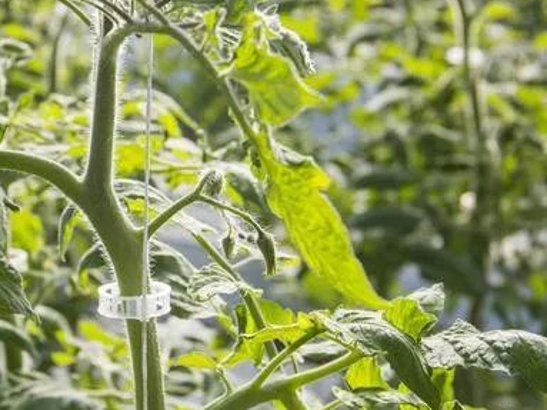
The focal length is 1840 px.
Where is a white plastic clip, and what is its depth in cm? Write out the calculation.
Position in the image: (134, 303)
Edges: (99, 306), (169, 302)
Apparent size = √((169 − 99)² + (306 − 302)²) = 70 px
True size ≈ 2.5 cm
Distance = focal length × true size ÷ apparent size = 1840 × 2.5 ÷ 70 = 65.7 cm
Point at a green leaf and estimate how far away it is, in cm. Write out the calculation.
Position in the image: (314, 222)
Edges: (262, 136), (366, 306)
Apparent size = √((366 − 262)² + (306 − 136)²) = 199 px
True size ≈ 6.5 cm
Distance = focal length × true size ÷ apparent size = 1840 × 6.5 ÷ 199 = 60.1 cm
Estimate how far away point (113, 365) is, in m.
0.918
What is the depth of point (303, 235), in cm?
60.0
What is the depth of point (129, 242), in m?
0.679
